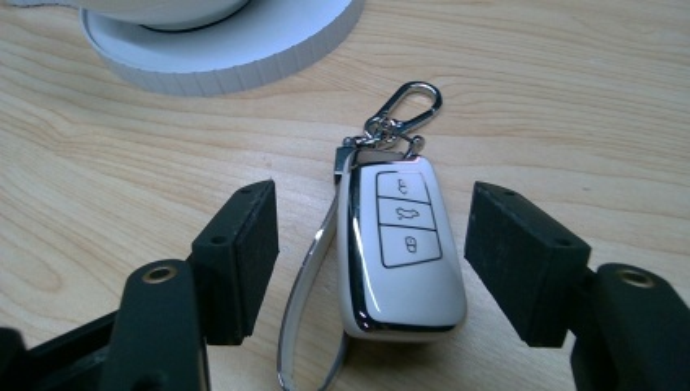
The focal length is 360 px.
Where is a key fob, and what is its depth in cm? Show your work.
Pixel: (401, 289)
Edges: (339, 247), (453, 243)
Size in the image = sqrt((453 - 339)^2 + (247 - 243)^2) = 114 px
Physical size: about 3.3 cm
Distance from the camera = focal length * physical size / size in the image = 360 * 3.3 / 114 = 10.4 cm
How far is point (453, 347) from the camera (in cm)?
11.5
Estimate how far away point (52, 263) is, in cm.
13.9
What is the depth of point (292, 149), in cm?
16.0
